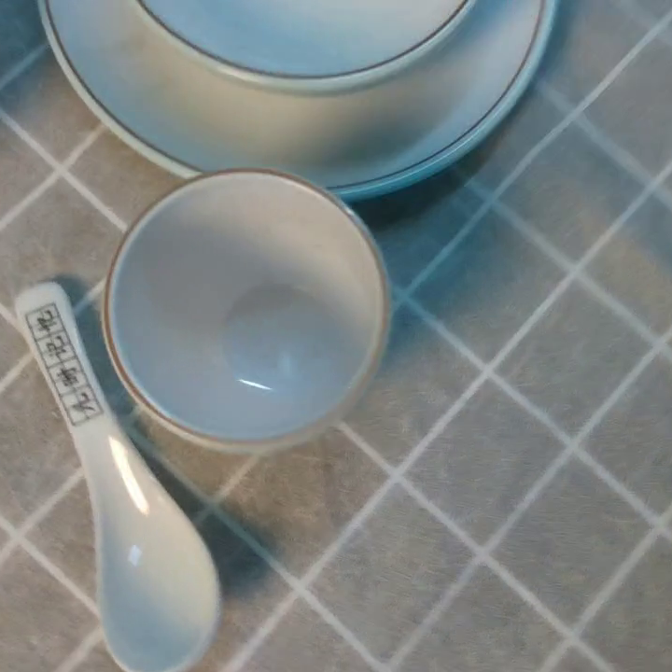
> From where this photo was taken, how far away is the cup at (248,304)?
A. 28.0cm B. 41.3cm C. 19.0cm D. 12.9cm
A
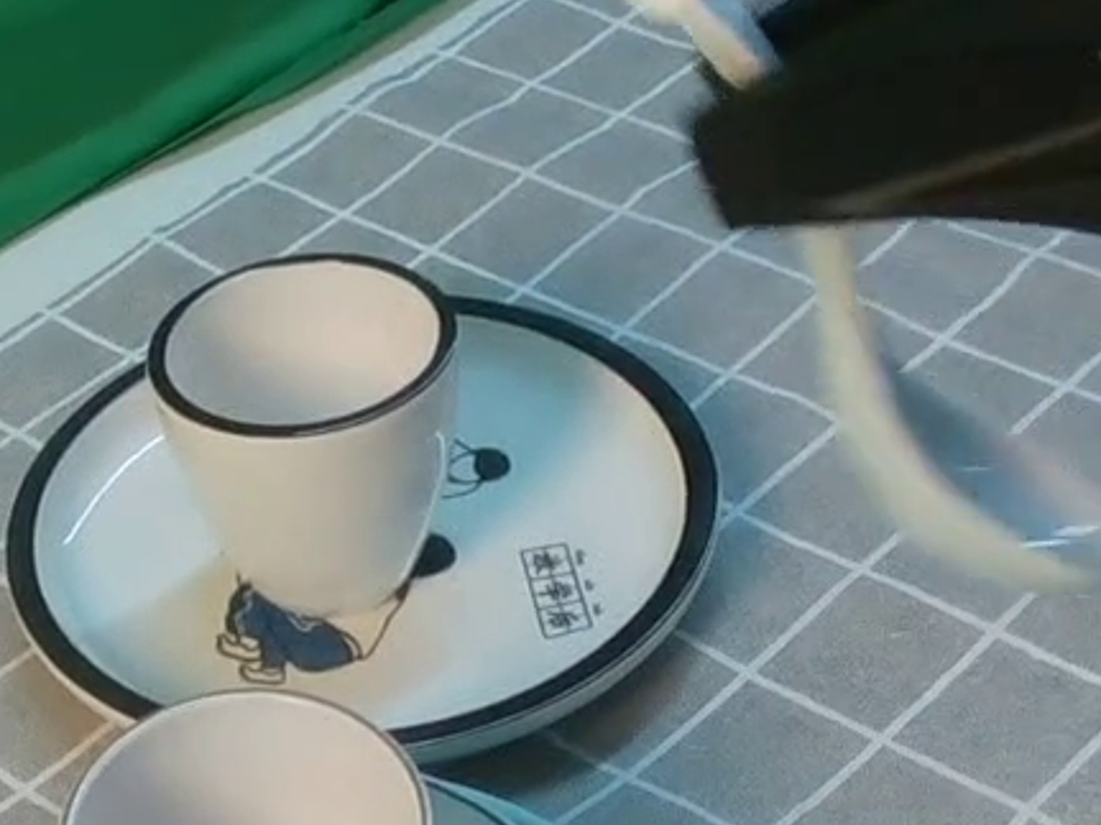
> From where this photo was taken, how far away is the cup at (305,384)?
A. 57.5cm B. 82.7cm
A
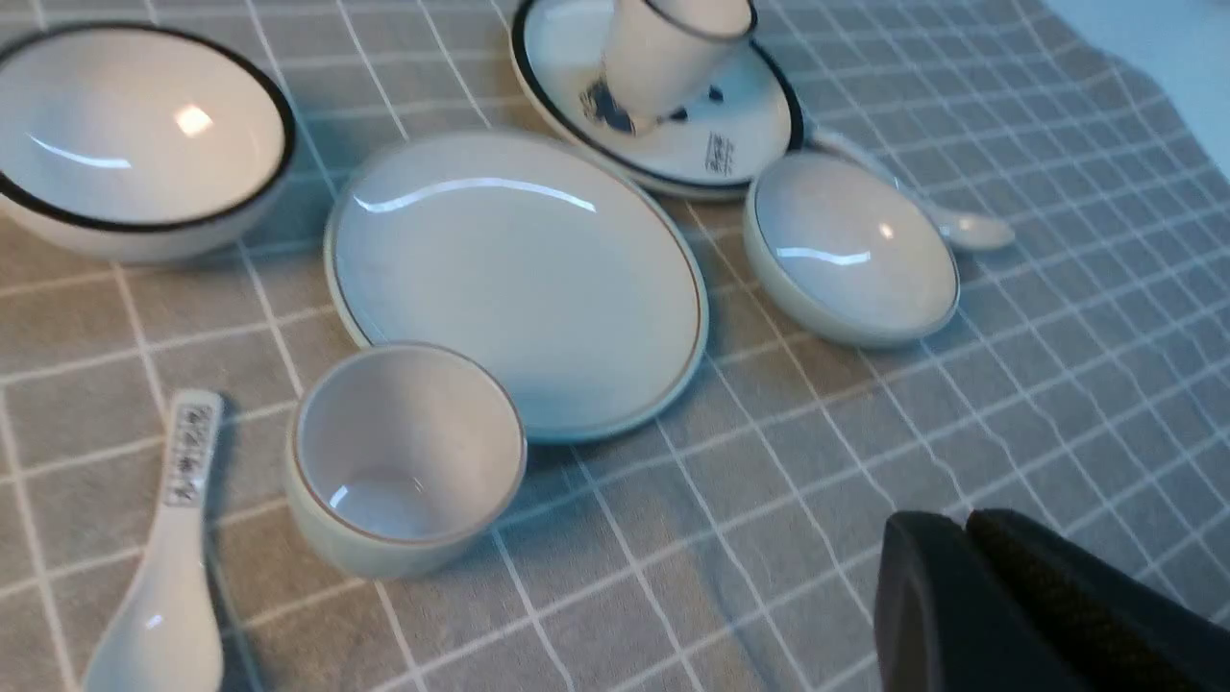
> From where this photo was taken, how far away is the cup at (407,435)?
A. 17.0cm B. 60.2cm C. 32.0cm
C
